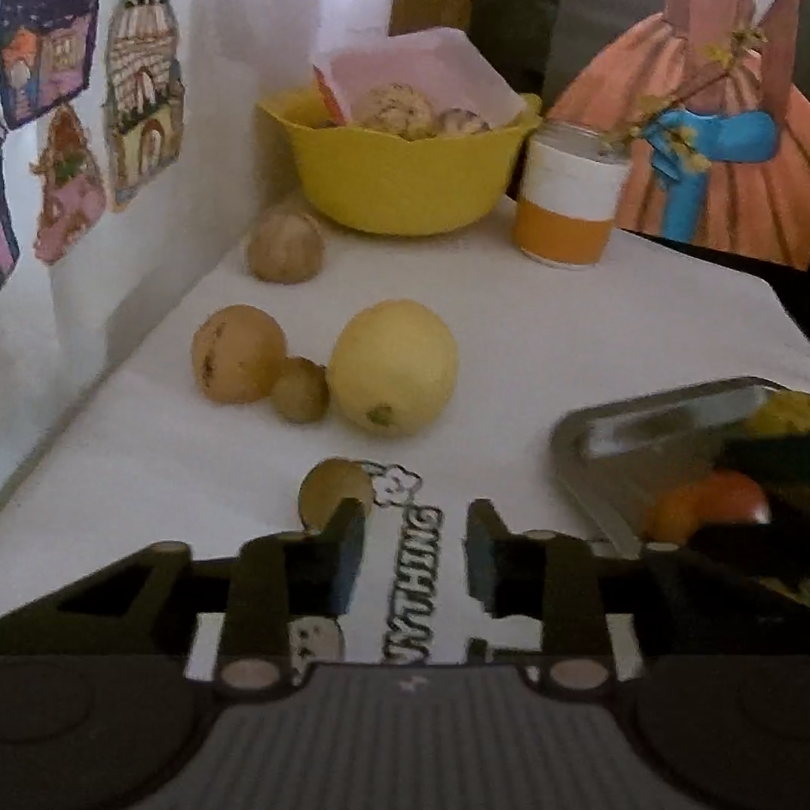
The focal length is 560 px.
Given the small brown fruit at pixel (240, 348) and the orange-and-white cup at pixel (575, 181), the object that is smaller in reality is the small brown fruit.
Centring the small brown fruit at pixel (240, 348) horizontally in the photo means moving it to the right.
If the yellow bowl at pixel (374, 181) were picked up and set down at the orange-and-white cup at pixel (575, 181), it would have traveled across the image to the right.
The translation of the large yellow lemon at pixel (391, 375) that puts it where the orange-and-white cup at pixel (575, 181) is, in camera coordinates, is 12.7 centimetres right, 14.1 centimetres up and 16.0 centimetres forward.
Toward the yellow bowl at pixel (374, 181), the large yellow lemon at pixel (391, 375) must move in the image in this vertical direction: up.
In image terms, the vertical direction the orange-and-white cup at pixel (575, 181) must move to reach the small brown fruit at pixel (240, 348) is down.
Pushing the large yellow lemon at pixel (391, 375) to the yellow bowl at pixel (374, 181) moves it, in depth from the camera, farther
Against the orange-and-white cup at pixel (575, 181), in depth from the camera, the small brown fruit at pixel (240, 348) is closer.
